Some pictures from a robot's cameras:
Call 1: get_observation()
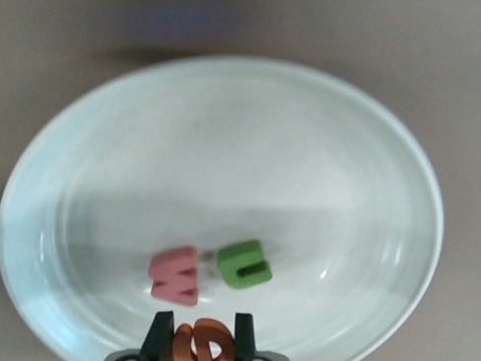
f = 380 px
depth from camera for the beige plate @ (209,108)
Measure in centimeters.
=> 15.6cm
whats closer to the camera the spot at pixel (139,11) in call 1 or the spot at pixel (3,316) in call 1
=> the spot at pixel (139,11) in call 1
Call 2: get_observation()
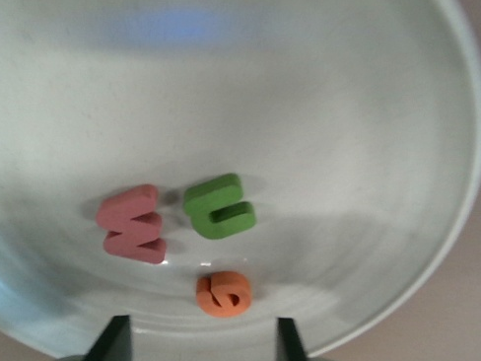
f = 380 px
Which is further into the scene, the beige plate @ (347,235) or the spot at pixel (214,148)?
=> the beige plate @ (347,235)
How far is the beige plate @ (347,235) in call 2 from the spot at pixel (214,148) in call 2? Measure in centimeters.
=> 7.1cm
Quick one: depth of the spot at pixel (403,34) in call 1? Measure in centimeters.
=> 15.5cm
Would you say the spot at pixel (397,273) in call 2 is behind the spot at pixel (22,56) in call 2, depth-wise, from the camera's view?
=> yes
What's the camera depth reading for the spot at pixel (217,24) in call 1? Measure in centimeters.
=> 14.7cm
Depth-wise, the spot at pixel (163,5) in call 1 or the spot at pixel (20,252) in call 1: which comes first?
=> the spot at pixel (163,5) in call 1
